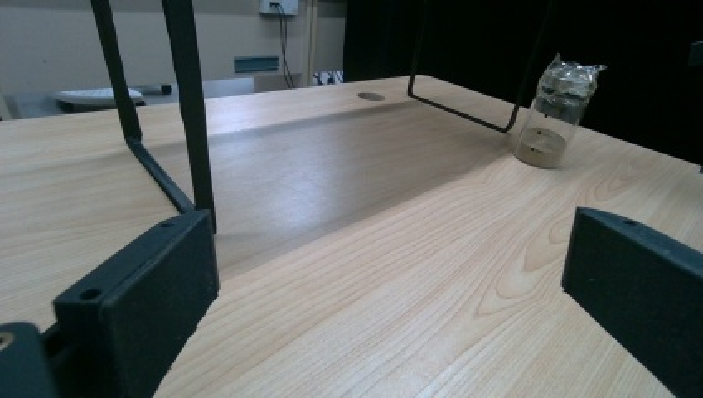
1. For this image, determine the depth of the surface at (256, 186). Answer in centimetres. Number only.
36.2
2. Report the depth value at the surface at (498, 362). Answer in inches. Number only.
8.4
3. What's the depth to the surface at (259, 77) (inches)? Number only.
68.7
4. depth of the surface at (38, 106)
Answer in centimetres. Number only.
142.5
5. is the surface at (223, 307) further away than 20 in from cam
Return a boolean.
False
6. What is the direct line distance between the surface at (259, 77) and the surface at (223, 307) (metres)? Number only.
1.696
